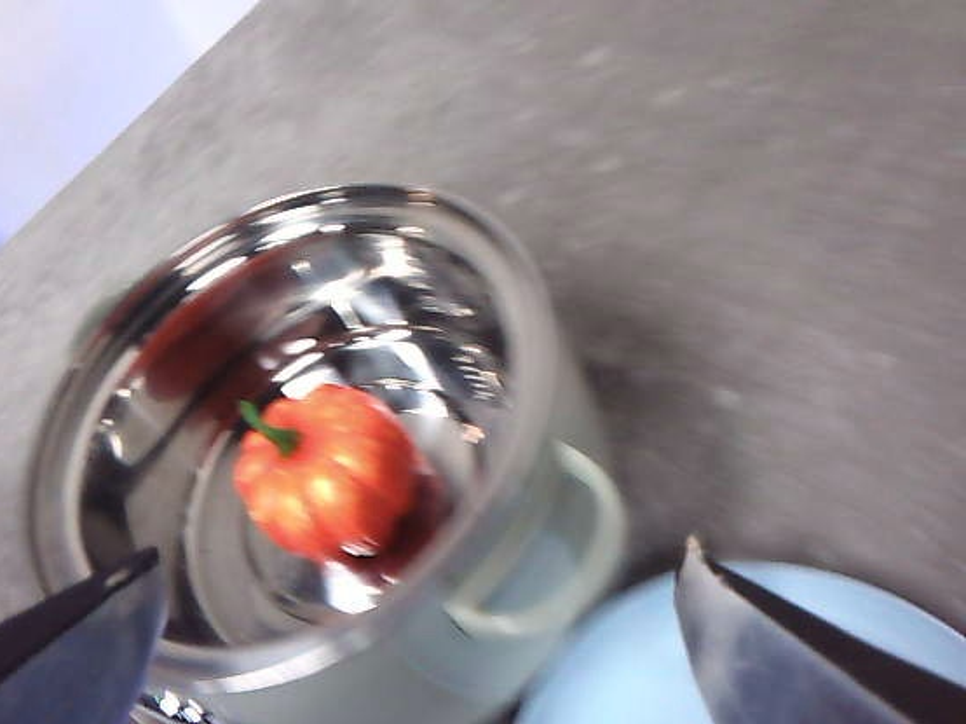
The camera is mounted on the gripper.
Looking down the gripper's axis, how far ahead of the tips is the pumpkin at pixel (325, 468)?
187 mm from the fingertips.

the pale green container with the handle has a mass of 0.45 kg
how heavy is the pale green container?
0.45 kg

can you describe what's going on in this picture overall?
a shiny metal-lined container with a pale green outside and a handle sits on a grey surface, with a small orange-red pumpkin-like item inside it. part of a light blue round object shows at the bottom right, and the two open jaws of a gripper poke in from the lower edges. the image is a bit blurry, as if the camera was moving.

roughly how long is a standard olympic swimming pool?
50 meters

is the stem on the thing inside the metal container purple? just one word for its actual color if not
green

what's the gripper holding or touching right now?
nothing, the jaws are open

